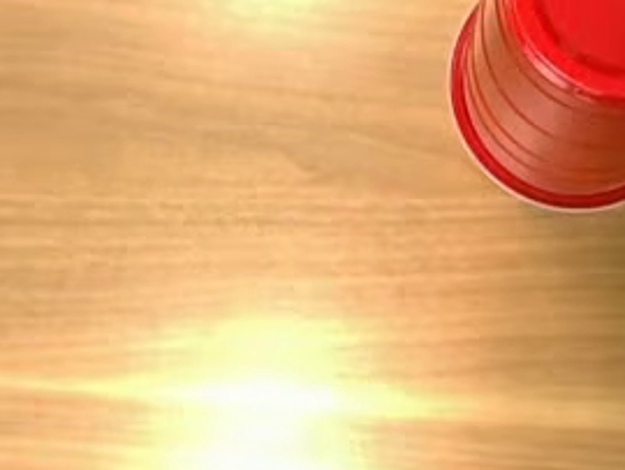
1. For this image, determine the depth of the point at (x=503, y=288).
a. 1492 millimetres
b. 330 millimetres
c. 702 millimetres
b
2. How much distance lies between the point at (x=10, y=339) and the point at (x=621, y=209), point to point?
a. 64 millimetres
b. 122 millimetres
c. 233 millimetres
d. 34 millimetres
c
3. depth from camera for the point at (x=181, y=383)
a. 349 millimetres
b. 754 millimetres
a
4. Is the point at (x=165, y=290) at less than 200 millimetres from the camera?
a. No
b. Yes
a
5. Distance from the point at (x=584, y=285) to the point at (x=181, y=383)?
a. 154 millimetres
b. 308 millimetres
a
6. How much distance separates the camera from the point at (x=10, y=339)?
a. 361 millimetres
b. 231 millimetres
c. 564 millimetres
a
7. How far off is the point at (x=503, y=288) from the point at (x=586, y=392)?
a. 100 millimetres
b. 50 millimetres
b
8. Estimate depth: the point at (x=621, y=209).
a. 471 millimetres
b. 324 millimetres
b
